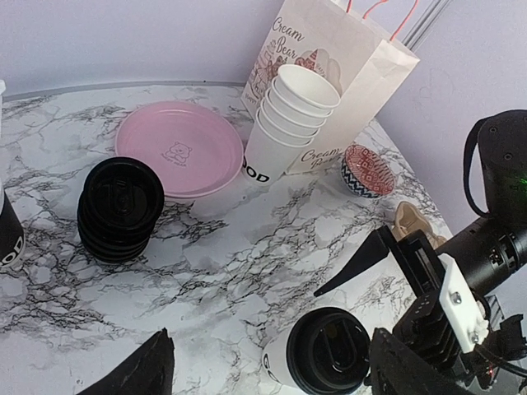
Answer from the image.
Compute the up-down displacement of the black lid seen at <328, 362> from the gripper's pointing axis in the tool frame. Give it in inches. Down: 4.7 in
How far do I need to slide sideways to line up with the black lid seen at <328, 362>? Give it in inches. Right: 1.9 in
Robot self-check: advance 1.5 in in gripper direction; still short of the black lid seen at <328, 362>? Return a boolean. True
